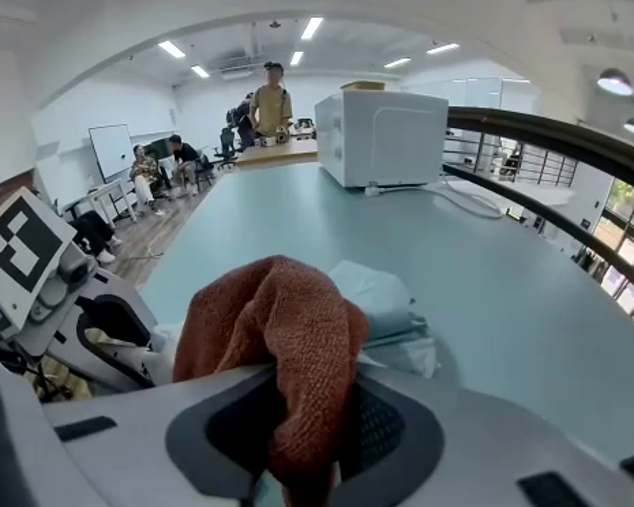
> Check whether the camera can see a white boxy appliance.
yes
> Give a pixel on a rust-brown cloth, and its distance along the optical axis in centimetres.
(277, 327), 8.7 cm
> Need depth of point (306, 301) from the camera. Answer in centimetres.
The depth at point (306, 301) is 8.9 cm.
